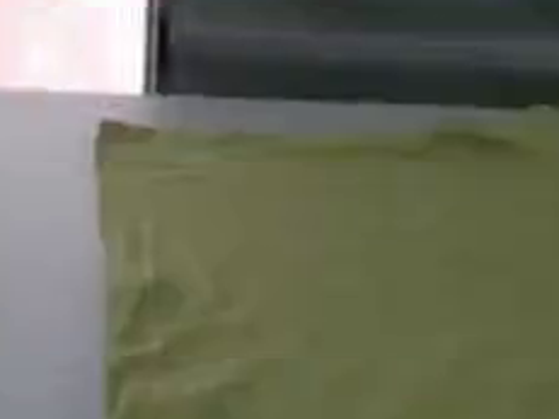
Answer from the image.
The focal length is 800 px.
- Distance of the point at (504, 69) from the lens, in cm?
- 128.9 centimetres.
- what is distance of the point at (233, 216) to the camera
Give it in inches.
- 19.2 inches.
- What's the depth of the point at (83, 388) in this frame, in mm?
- 322 millimetres.
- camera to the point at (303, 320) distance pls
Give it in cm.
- 39.0 centimetres.
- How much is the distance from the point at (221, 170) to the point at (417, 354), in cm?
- 22.7 centimetres.
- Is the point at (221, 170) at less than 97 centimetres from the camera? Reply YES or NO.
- YES.
